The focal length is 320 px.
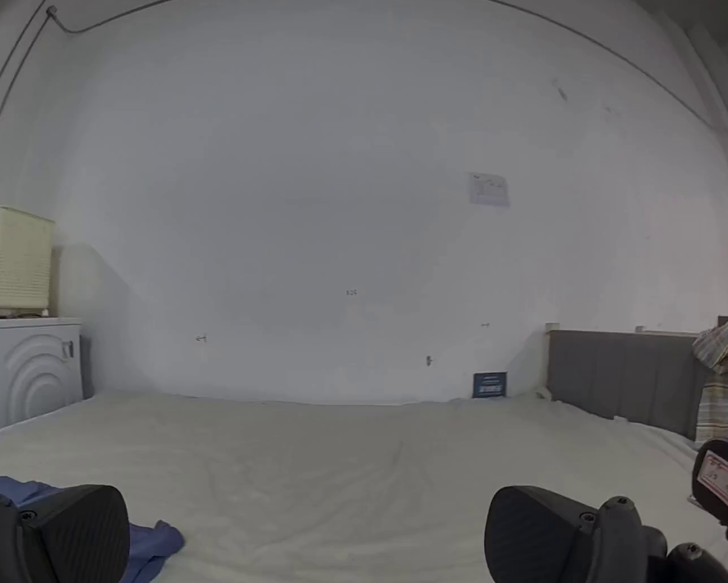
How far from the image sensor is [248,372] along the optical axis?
4.071ft

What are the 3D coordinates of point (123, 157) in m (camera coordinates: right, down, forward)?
(-1.197, -0.754, 1.266)

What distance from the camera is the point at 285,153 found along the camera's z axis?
4.452ft

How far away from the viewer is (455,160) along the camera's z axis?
56.99 inches

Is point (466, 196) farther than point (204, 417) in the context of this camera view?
Yes

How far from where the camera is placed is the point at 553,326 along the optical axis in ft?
4.419

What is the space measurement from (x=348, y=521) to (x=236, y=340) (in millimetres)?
981

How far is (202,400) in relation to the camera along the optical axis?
3.525 feet

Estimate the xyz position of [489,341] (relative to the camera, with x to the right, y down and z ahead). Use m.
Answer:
(0.573, 0.209, 1.382)

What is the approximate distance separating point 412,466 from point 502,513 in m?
0.674

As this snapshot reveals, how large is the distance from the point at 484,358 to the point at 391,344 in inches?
17.23

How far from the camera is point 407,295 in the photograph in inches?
53.39

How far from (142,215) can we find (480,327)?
164.1 centimetres

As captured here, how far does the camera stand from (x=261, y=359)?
125.4 centimetres

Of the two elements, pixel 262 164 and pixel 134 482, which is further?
pixel 262 164

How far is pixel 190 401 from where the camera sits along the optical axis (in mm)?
1042

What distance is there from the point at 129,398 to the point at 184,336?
36.6 centimetres

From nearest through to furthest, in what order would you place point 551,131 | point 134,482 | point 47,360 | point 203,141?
point 134,482 < point 47,360 < point 203,141 < point 551,131

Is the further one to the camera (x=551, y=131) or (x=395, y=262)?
(x=551, y=131)

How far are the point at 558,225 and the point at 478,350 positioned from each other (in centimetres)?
79.7

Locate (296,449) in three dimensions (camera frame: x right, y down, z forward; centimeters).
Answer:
(-15.9, 39.2, 71.7)

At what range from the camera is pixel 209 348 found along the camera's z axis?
1.232 meters

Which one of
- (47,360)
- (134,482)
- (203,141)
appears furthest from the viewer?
(203,141)
